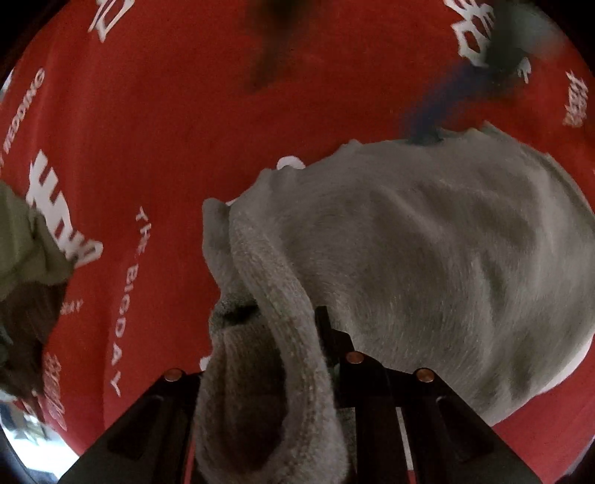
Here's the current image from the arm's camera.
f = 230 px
Of the point at (301, 368) and the point at (299, 87), nearest the camera position is the point at (301, 368).
Of the point at (329, 267) and the point at (108, 336), nearest the camera position is the point at (329, 267).
Of the point at (345, 99) and the point at (218, 163), nearest the camera position is the point at (345, 99).
The estimated depth of the point at (279, 85) from the camera is 7.5 inches.
distance from the point at (329, 267) to the point at (301, 368) is roughly 3.5 inches
The segment joining the point at (345, 99) and the point at (108, 336) has a length of 17.0 inches.
